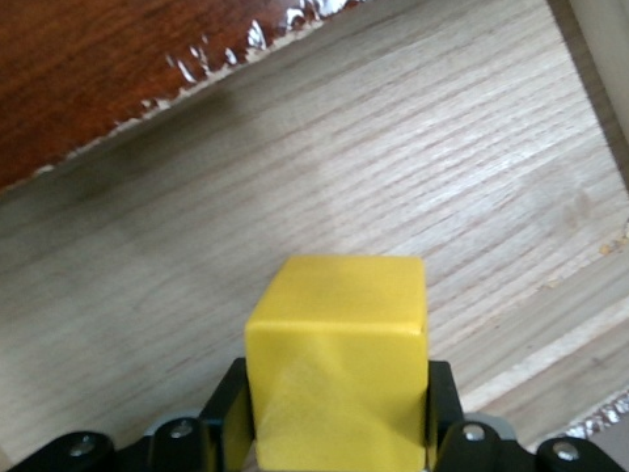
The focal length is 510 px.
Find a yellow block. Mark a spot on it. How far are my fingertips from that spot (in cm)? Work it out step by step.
Where the fingertips would meet: at (344, 388), depth ≈ 16.4 cm
Yellow block: at (338, 323), depth ≈ 13.5 cm
Ahead = object depth − fingertip depth = 13.5 − 16.4 = -2.9 cm
Right of the fingertips ≈ 0.0 cm
Down from the fingertips ≈ -2.8 cm
Total distance = √(ahead² + right² + down²) = √((-2.9)² + 0.0² + (-2.8)²) = 4.0 cm
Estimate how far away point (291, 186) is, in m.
0.21
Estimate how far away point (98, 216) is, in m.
0.20
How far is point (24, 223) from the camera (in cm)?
19.8
